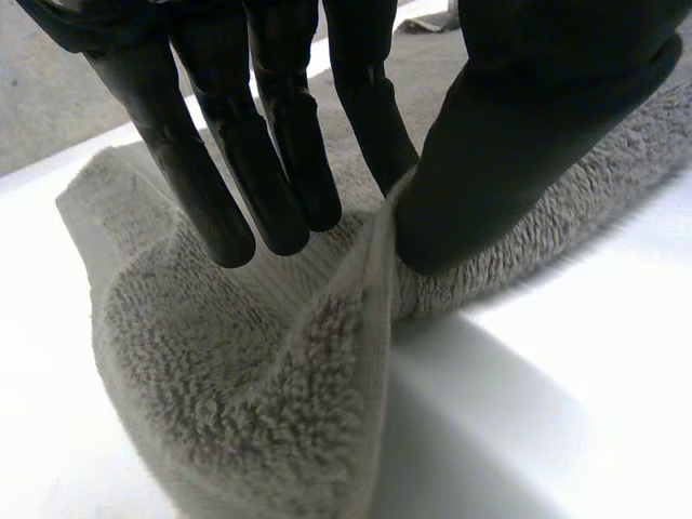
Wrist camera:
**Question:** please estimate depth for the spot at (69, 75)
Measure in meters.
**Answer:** I'd say 0.603 m.

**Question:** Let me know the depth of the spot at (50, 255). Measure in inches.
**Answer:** Approximately 10.7 in.

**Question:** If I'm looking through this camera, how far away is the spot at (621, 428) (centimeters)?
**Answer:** About 13.8 cm.

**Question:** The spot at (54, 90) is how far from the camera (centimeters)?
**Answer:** Looks like 60.0 cm.

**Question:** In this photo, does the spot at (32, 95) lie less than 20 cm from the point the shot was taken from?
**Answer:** No

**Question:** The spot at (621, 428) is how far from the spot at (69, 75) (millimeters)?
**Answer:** Estimated: 748 mm.

